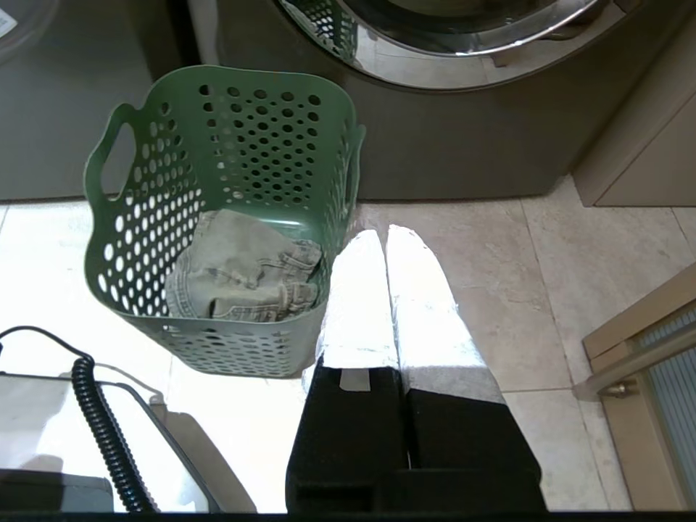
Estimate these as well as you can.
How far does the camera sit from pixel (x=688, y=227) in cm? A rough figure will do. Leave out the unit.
97
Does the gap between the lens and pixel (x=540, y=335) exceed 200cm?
no
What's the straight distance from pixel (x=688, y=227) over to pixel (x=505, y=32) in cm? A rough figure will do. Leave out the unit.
67
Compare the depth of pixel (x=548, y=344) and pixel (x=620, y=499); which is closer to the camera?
pixel (x=620, y=499)
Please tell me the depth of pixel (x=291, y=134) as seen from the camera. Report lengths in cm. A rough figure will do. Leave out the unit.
73
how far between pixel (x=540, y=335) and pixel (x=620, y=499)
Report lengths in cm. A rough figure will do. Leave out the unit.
27
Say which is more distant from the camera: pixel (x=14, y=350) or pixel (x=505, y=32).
pixel (x=14, y=350)
